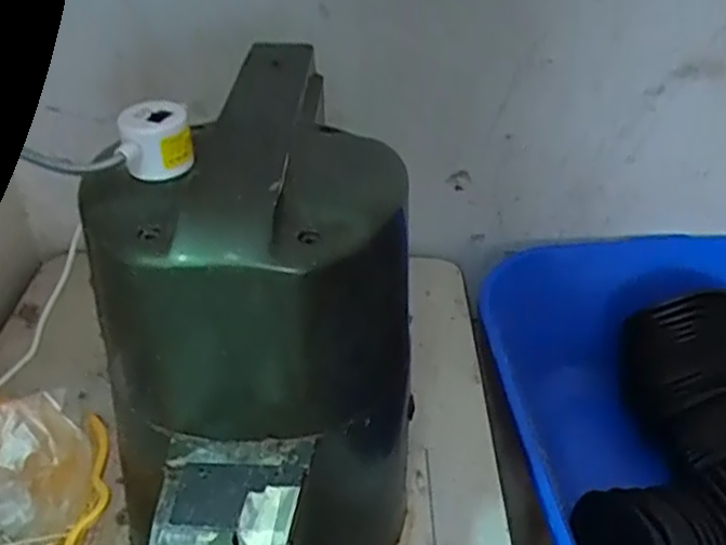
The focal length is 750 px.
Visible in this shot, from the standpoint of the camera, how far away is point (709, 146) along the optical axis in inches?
34.51

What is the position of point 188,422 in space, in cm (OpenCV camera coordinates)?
(-10.6, 9.1, 45.4)

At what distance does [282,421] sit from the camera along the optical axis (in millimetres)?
447

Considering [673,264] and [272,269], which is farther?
[673,264]

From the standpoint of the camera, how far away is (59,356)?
0.719 m

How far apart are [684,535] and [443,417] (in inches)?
10.17

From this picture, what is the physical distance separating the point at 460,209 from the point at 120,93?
15.64 inches

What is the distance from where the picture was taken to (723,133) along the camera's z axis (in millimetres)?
858

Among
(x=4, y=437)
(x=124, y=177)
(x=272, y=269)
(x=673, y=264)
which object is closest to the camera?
(x=272, y=269)

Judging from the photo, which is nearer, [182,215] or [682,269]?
[182,215]

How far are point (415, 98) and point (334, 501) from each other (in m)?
0.476

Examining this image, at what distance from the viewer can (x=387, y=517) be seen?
23.80 inches

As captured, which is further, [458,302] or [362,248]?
[458,302]

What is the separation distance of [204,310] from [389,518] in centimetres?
28.7

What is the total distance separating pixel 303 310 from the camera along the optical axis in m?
0.398

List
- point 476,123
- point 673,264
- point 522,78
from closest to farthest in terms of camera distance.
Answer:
point 522,78 → point 476,123 → point 673,264

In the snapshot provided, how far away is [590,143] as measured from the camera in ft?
2.769

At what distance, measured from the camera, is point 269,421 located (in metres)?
0.447

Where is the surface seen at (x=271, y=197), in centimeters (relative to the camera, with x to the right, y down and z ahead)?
(-4.9, -4.0, 40.1)

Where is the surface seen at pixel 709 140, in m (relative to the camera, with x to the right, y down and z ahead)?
(0.402, -0.154, 0.866)

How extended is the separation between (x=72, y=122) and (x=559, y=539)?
2.043 feet

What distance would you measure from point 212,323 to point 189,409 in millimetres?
69

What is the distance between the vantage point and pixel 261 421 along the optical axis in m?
0.448
